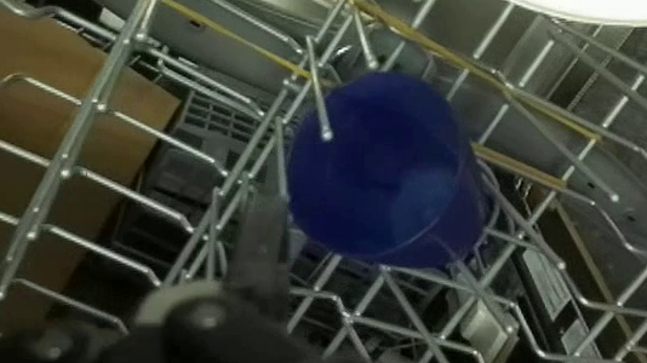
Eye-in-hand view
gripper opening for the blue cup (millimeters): 78
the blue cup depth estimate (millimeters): 361
